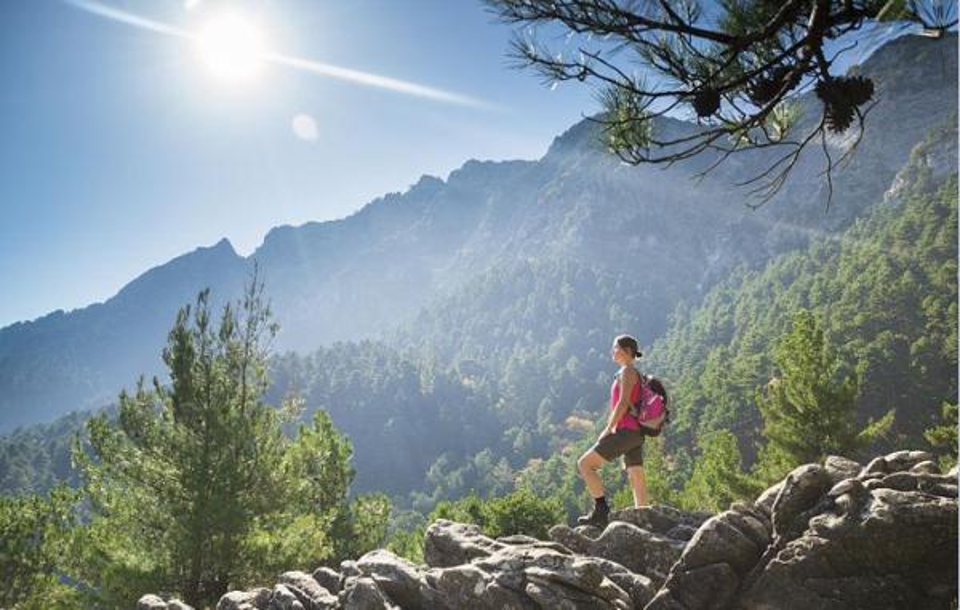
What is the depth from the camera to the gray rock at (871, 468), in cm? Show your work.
Opposite edges: (858, 475), (888, 468)
Actual size parallel to the image plane ≈ 37.1 cm
Size in the image = √((888 - 858)² + (475 - 468)²) = 31 px
Focal length ≈ 550 px
Depth = focal length · actual size / size in the image = 550 · 37.1 / 31 = 658.2 cm
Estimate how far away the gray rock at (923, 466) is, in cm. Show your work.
Opposite edges: (909, 470), (941, 470)
Actual size parallel to the image plane ≈ 35.8 cm
Size in the image = 941 - 909 = 32 px
Depth = focal length · actual size / size in the image = 550 · 35.8 / 32 = 615.3 cm
